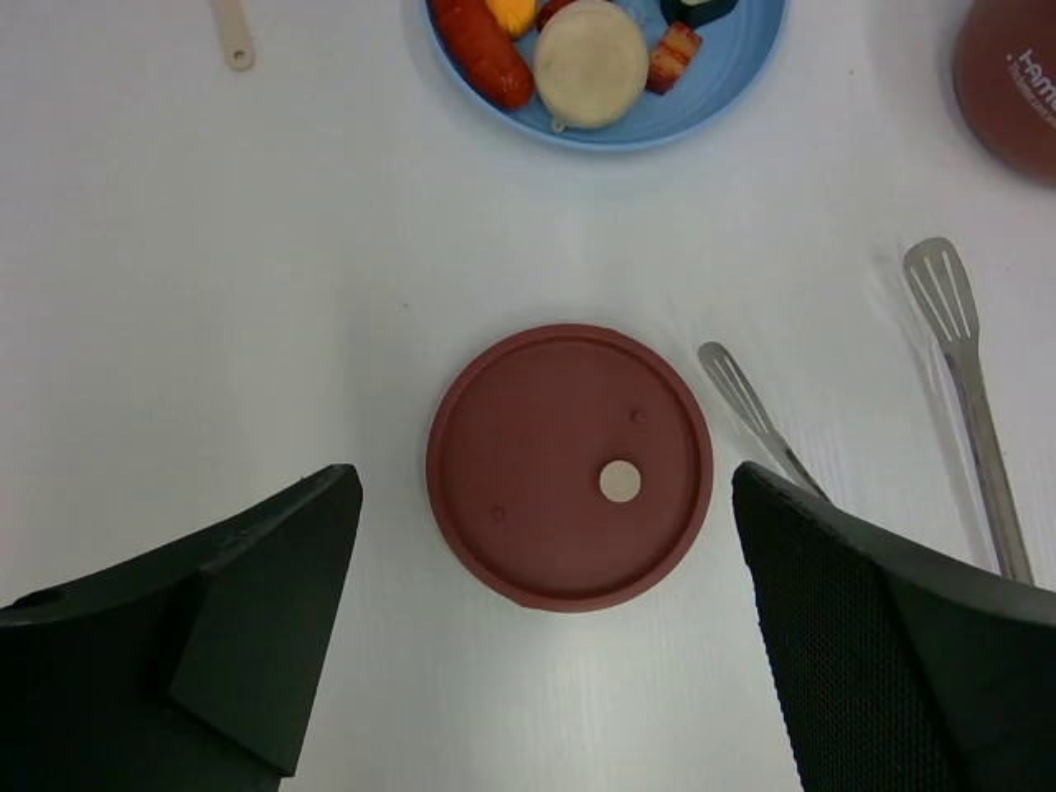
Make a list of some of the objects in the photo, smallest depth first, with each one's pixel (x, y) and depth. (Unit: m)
- brown round lid: [1005, 50], 0.314 m
- cream round toy food: [591, 58], 0.317 m
- beige round disc: [619, 482], 0.326 m
- red toy sausage: [489, 60], 0.330 m
- brown round lid: [570, 467], 0.334 m
- toy bacon piece: [678, 45], 0.342 m
- gray slotted spatula: [718, 363], 0.344 m
- gray slotted spatula: [936, 276], 0.351 m
- blue plate: [738, 47], 0.359 m
- beige utensil handle: [236, 42], 0.360 m

